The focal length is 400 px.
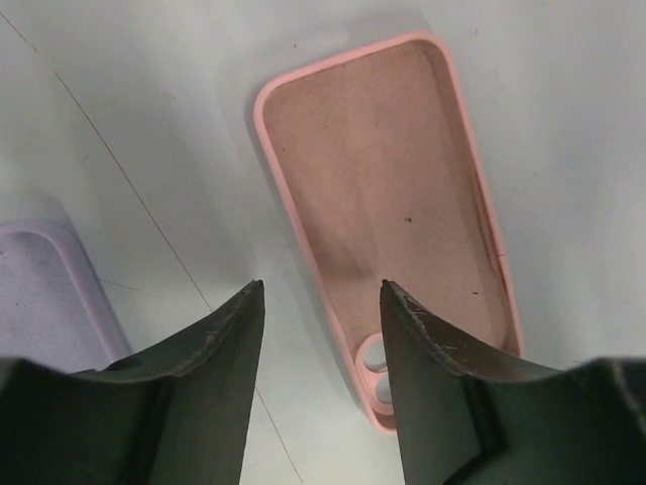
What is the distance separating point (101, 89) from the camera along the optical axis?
132mm

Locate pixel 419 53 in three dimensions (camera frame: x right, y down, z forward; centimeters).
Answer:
(3.5, -7.2, 14.6)

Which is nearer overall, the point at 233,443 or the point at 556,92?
the point at 233,443

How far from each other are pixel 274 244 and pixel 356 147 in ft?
0.160

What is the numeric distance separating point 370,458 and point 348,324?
6.7 centimetres

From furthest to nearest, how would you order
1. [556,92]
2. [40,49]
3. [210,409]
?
[556,92]
[40,49]
[210,409]

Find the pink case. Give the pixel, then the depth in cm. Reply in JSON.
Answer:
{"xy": [394, 172], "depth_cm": 15.4}

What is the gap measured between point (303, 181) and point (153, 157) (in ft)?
0.176

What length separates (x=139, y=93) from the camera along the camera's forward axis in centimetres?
13.4

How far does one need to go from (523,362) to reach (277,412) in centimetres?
11.8

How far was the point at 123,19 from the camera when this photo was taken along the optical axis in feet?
0.423

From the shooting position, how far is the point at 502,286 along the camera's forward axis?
17.3 cm

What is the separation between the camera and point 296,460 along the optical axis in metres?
0.173

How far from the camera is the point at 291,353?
0.532 ft

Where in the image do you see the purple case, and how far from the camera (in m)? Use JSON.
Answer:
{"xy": [40, 293], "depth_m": 0.141}

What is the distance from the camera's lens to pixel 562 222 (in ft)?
0.566

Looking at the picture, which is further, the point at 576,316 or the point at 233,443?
the point at 576,316

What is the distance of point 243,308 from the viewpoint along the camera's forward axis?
11.4cm

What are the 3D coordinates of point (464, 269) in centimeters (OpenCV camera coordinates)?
(5.9, 1.0, 16.8)
